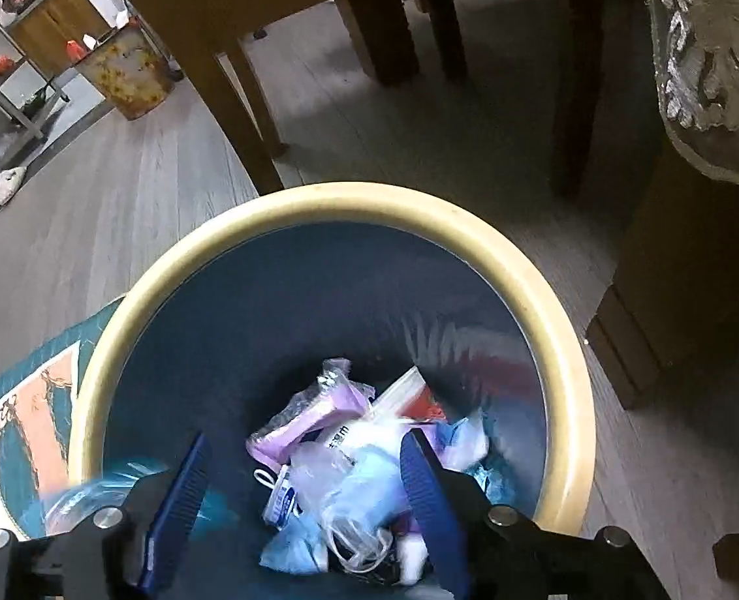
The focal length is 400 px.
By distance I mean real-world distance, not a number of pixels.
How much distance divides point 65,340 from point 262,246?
0.191 m

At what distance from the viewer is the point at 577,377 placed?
133mm

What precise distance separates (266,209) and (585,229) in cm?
42.5

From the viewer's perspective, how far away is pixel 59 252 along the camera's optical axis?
30.48 inches

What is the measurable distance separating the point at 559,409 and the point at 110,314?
0.981 feet

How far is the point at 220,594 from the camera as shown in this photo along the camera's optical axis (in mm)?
176

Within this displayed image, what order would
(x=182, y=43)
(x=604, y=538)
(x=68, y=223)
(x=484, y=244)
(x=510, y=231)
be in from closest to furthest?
1. (x=604, y=538)
2. (x=484, y=244)
3. (x=182, y=43)
4. (x=510, y=231)
5. (x=68, y=223)

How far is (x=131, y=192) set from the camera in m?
0.786

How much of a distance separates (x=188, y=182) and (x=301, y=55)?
0.482m

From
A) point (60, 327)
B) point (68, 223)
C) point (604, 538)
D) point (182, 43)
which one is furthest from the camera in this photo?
point (68, 223)

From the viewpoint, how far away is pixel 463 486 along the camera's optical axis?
8.8 cm

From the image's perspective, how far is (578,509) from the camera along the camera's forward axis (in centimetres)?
11.1

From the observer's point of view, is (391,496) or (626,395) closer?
(391,496)

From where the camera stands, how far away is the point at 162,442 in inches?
8.95

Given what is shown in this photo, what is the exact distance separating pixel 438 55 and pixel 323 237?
0.739 meters

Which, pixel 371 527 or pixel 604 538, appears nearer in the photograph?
pixel 604 538

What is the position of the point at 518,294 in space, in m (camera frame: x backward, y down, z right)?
(-0.160, -0.003, 0.062)

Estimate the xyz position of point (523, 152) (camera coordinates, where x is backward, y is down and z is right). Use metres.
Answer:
(-0.553, -0.225, 0.240)

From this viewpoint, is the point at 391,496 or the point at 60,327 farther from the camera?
the point at 60,327

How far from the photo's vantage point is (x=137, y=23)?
2.729ft

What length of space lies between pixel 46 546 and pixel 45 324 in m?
0.864

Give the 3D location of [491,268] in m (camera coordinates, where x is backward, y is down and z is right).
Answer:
(-0.170, -0.014, 0.054)

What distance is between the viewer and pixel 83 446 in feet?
0.553
